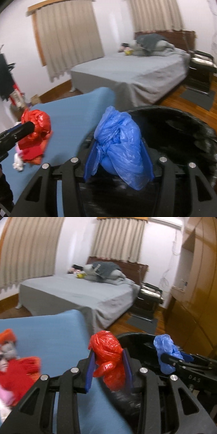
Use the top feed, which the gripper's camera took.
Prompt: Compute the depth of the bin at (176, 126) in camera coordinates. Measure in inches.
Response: Approx. 10.2 inches

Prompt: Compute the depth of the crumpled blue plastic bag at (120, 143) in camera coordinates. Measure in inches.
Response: Approx. 3.8 inches

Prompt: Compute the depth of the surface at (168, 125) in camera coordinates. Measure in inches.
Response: Approx. 11.1 inches

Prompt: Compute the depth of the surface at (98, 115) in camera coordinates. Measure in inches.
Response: Approx. 15.1 inches

